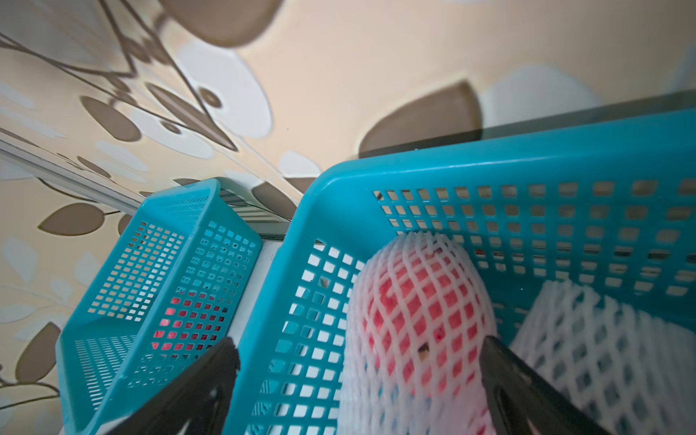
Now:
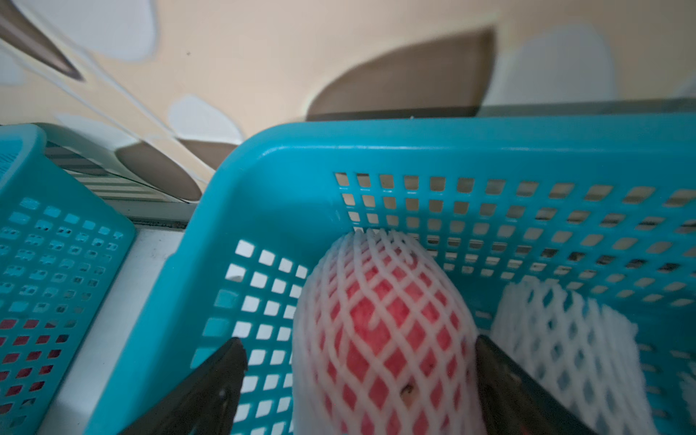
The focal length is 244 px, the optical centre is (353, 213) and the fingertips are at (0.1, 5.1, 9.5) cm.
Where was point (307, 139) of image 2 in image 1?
[354, 171]
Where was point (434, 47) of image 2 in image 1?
[429, 99]
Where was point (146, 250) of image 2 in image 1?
[267, 256]
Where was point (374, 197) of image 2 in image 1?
[403, 207]
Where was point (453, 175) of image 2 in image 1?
[450, 186]
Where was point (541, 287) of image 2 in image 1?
[573, 289]
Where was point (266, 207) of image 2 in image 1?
[334, 219]
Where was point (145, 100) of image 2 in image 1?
[266, 157]
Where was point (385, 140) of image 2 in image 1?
[401, 166]
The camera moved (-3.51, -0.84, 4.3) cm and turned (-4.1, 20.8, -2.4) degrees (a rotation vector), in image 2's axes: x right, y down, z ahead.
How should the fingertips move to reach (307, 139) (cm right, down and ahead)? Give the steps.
In image 1: (354, 171)
Lens distortion: small
Corrected for the turn = (354, 171) rotated by (4.1, -20.8, 2.4) degrees = (263, 147)
Parallax in x = 263 − 307 = -44 px
Pixels from centre = 263 − 353 = -90 px
Depth = (focal length × move right − pixels from centre × move ahead) / parallax = (244 × (-3.51) − (-90) × 4.3) / (-44) = (-856.44 − (-387)) / (-44) = -469.44 / (-44) = 10.7 cm
Right of the camera ≈ -2.0 cm
Down from the camera ≈ -3.0 cm
Offset = (right, down, depth) − fingertips = (-2.0, -3.0, 10.7) − (0.1, 5.1, 9.5) = (-2.1, -8.1, 1.2) cm
Is that point where the fingertips would close? no
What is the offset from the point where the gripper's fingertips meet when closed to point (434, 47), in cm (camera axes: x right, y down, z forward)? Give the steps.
In image 1: (429, 99)
Lens distortion: small
Corrected for the turn = (429, 99) rotated by (4.1, -20.8, 2.4) degrees = (344, 84)
Parallax in x = 344 − 434 = -90 px
Pixels from centre = 344 − 353 = -9 px
Depth = (focal length × move right − pixels from centre × move ahead) / parallax = (244 × (-3.51) − (-9) × 4.3) / (-90) = (-856.44 − (-38.7)) / (-90) = -817.74 / (-90) = 9.1 cm
Right of the camera ≈ 3.0 cm
Down from the camera ≈ -5.8 cm
Offset = (right, down, depth) − fingertips = (3.0, -5.8, 9.1) − (0.1, 5.1, 9.5) = (2.9, -10.9, -0.4) cm
Is that point where the fingertips would close? no
